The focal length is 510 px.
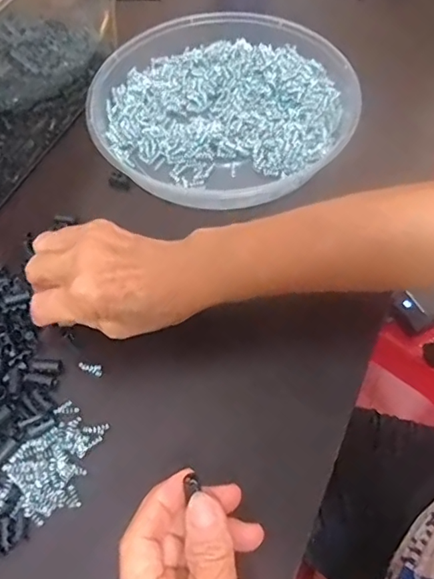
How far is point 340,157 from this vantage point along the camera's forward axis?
24.43 inches

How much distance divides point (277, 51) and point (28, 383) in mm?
386

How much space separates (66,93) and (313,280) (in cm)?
29.7

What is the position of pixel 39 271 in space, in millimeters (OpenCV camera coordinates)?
(-114, -12, 323)

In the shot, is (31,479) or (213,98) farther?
(213,98)

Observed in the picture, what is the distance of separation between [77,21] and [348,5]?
313 mm

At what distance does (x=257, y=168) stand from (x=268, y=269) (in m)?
0.149

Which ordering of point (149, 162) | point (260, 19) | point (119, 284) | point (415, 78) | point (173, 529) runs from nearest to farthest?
point (173, 529), point (119, 284), point (149, 162), point (260, 19), point (415, 78)

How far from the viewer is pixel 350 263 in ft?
1.058

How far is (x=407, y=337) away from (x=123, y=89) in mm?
458

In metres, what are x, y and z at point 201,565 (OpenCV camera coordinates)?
(-0.007, 0.131, 0.241)

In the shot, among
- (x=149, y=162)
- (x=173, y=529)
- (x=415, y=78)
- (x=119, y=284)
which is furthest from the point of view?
(x=415, y=78)

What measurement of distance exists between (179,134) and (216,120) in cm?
3.9

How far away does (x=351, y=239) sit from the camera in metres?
0.315

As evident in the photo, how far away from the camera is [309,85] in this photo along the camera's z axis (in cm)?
47.2

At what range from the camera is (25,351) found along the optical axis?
356 mm

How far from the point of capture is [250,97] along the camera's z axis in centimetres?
48.4

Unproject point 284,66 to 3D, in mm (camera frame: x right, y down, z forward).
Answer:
(64, -215, 490)

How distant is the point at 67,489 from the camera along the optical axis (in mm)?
311

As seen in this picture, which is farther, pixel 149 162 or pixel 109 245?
pixel 149 162

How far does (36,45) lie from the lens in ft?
1.376

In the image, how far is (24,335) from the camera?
360 millimetres

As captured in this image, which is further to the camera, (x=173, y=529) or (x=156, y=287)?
(x=156, y=287)
